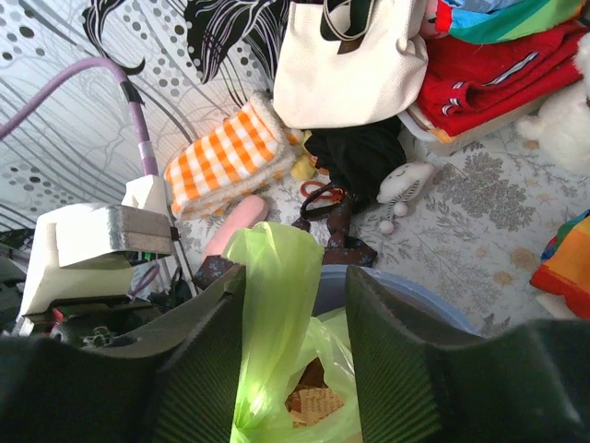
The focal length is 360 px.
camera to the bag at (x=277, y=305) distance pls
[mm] Close to 138 mm.
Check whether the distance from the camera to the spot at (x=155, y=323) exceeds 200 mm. no
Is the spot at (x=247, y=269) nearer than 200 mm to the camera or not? yes
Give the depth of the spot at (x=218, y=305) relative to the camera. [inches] Roughly 3.9 in from the viewpoint.
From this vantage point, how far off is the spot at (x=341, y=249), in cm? Roughly 56.1 cm from the viewpoint.
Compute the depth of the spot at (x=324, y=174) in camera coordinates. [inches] It's roughly 26.1 in from the lens.
